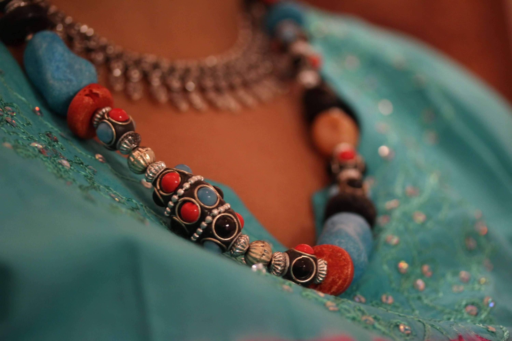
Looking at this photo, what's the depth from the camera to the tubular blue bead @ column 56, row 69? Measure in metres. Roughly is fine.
0.13 metres.
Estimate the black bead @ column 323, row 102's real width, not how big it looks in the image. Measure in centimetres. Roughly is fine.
2 centimetres.
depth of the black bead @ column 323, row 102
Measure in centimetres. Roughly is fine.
20 centimetres.
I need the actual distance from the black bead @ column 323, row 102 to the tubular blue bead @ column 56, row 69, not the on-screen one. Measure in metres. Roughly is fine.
0.10 metres.
